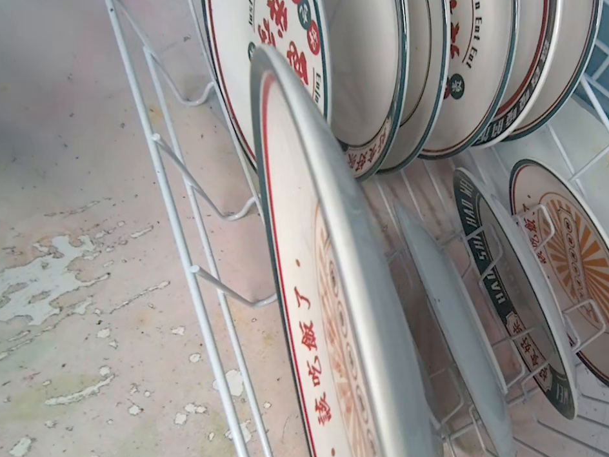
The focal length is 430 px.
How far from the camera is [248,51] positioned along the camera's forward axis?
353 mm

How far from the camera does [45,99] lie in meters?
0.453

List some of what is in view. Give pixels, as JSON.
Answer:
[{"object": "sunburst plate", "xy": [334, 335]}]

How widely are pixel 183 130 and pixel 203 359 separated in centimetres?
19.4

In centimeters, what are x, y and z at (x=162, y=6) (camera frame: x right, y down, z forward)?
(-12.4, -19.7, 50.0)

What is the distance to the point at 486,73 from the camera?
0.314 meters

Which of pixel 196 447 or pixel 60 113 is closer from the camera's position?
pixel 196 447

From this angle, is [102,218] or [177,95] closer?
[102,218]

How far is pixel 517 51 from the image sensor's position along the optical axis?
0.997ft

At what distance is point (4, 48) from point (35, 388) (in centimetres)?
27.6

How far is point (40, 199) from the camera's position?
41.5 centimetres

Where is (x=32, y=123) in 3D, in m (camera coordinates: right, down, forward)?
(-0.206, -0.076, 0.443)

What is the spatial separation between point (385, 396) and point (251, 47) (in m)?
0.315

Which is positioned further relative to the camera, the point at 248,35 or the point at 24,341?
the point at 24,341

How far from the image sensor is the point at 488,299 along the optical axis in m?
0.372

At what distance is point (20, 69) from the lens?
46.5 centimetres

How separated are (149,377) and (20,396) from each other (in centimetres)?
7.6

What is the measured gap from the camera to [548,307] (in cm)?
20.8
